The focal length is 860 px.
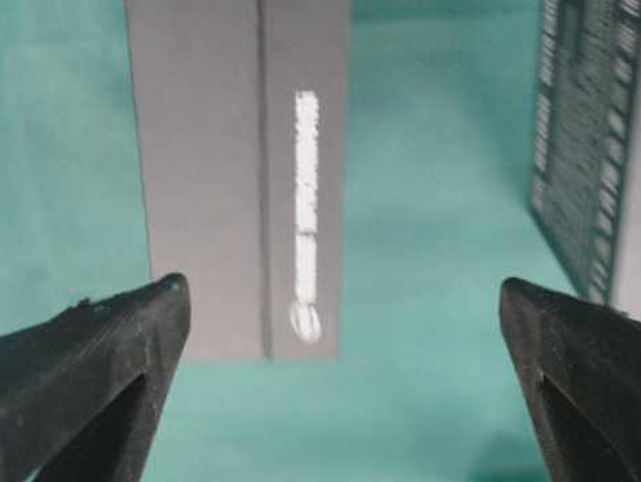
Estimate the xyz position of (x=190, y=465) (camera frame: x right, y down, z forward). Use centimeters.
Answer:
(-5.9, 10.2, 39.0)

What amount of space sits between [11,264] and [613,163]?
0.733 ft

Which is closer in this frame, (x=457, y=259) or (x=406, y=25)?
(x=406, y=25)

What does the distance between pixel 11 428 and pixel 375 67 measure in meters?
0.232

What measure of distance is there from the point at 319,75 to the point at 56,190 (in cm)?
14.6

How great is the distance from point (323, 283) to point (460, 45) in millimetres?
114

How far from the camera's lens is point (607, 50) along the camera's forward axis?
0.796 ft

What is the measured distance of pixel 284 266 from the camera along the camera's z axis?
0.784 ft

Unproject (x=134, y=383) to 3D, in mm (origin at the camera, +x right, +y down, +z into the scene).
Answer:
(-31, 24, 143)

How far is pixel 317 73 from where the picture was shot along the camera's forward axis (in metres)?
0.213

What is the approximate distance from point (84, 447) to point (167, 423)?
248 millimetres

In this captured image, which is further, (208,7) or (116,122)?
(116,122)

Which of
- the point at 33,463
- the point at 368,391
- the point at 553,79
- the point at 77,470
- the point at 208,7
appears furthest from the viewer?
the point at 368,391

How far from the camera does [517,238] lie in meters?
0.345

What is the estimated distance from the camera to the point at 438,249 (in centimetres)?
34.6

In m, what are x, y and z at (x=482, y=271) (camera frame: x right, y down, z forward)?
(0.066, 0.012, 0.352)

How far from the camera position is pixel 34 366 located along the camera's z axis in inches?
4.40

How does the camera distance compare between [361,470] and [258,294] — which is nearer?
[258,294]

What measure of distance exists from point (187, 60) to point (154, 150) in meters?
0.025

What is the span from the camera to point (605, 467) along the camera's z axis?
12.9cm

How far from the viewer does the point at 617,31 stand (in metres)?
0.235

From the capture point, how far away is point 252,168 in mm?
224

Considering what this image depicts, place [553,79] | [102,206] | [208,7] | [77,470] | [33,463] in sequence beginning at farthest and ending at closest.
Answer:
[102,206] → [553,79] → [208,7] → [77,470] → [33,463]
